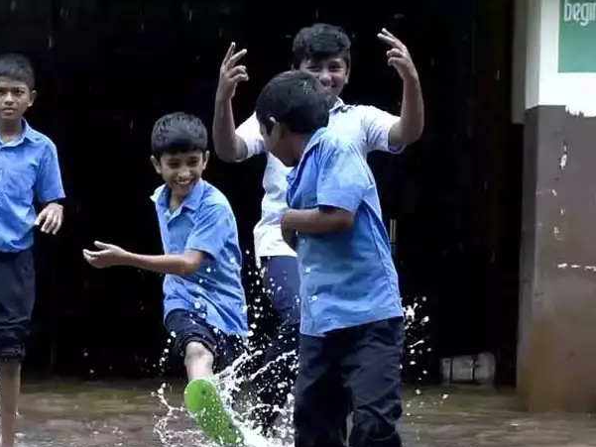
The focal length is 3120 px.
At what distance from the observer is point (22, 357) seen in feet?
43.5

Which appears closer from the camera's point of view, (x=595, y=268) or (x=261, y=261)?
(x=261, y=261)

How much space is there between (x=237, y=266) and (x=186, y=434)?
305 cm

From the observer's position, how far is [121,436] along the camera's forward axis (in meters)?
15.0

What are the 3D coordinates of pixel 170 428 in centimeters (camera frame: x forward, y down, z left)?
(1555, 102, 64)

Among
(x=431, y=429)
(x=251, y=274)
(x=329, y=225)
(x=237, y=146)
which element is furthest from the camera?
(x=251, y=274)

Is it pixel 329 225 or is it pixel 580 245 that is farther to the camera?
pixel 580 245

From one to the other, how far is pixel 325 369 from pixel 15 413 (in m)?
4.18

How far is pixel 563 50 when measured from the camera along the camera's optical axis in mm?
16307

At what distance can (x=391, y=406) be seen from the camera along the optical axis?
909 cm

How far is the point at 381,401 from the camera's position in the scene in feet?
29.8

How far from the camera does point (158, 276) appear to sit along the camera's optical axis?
22.4m

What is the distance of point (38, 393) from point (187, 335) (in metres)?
6.64

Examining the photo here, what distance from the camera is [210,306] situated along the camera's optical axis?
39.6 ft

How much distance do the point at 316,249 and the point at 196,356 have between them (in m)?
2.46

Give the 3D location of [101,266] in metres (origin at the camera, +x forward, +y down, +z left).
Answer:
(10.51, 0.14, 0.66)

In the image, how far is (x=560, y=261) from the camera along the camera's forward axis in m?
16.4

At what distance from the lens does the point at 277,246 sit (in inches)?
481

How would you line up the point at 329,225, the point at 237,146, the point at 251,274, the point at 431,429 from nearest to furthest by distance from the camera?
the point at 329,225
the point at 237,146
the point at 431,429
the point at 251,274

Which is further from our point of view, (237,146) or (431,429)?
(431,429)

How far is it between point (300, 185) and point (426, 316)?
11922 millimetres

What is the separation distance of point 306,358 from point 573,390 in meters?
7.25

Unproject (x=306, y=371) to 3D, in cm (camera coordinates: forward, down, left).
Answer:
(942, 45, -3)
